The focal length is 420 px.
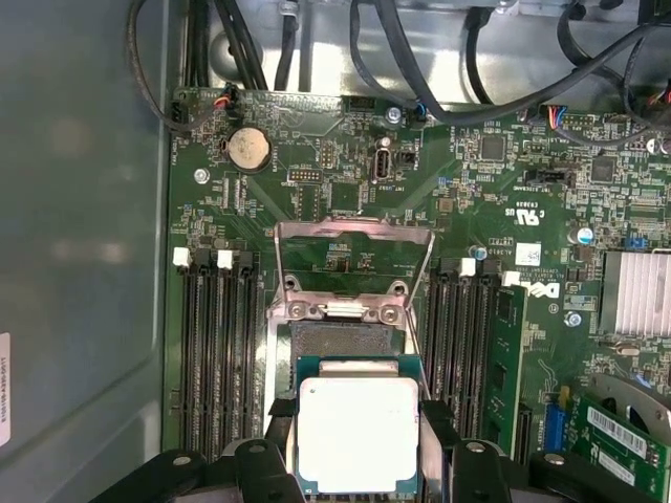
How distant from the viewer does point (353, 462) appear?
0.14 meters

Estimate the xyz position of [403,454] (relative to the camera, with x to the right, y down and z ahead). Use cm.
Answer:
(2.4, 6.9, 14.4)

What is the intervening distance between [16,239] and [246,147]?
115 millimetres

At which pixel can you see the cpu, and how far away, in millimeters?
[358,436], 142 millimeters

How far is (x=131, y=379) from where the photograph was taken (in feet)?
0.61

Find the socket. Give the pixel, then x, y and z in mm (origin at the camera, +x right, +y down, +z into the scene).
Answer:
(346, 340), at (6, 43, 212)

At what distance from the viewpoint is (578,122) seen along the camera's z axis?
0.21 meters

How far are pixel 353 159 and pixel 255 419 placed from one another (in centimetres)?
14.5

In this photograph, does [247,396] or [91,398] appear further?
[247,396]

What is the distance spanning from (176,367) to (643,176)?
0.864ft

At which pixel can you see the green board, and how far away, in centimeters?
(315,178), 21.1 centimeters

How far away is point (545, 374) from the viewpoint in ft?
0.72

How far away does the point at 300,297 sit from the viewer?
20.8cm

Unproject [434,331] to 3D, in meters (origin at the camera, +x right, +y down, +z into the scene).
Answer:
(0.052, 0.039, 0.216)

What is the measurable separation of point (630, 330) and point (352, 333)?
0.14m

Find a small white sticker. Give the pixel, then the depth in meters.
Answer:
[527, 252], 0.216 meters

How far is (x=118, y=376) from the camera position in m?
0.17

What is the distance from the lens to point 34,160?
0.375 feet

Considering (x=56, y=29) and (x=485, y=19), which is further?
(x=485, y=19)

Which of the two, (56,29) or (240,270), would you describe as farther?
(240,270)

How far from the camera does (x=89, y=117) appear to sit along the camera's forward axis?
5.53 inches
